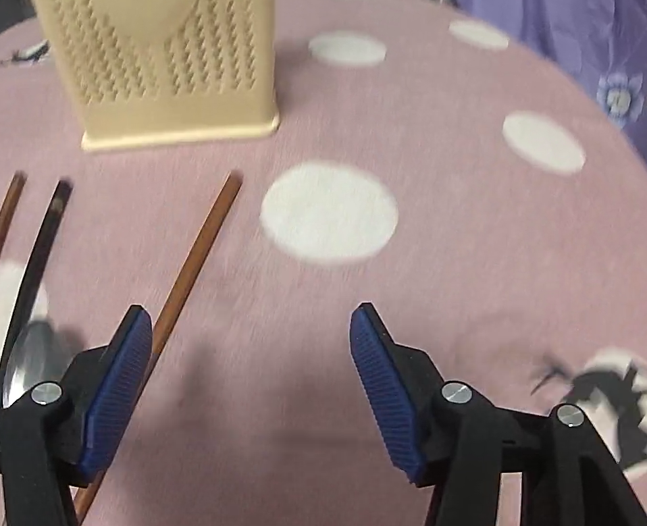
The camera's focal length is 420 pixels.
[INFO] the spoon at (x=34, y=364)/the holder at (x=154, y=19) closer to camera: the spoon
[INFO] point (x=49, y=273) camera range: 17.8 cm
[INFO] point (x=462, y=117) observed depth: 28.3 cm
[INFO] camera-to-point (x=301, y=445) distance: 14.7 cm
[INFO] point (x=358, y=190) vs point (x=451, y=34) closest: point (x=358, y=190)
